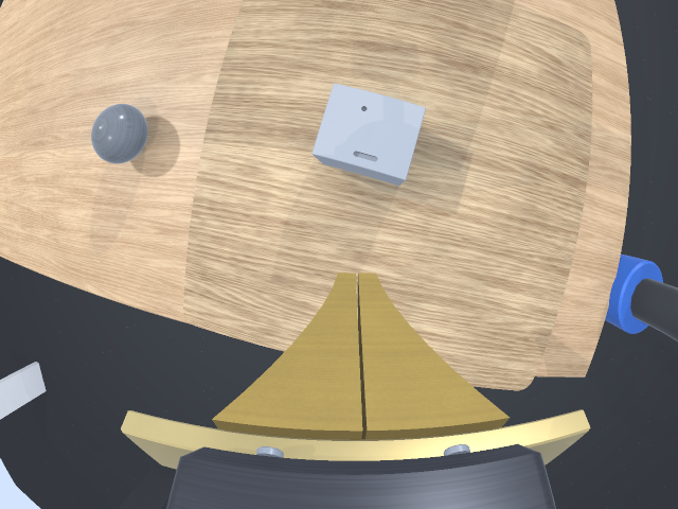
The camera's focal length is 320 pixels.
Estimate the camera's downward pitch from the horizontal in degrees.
80°.

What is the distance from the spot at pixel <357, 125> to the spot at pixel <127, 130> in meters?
0.23 meters.

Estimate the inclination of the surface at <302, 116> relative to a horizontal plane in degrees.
0°.

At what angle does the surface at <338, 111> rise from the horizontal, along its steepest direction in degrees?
0°.

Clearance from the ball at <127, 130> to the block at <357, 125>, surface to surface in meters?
0.20 meters.

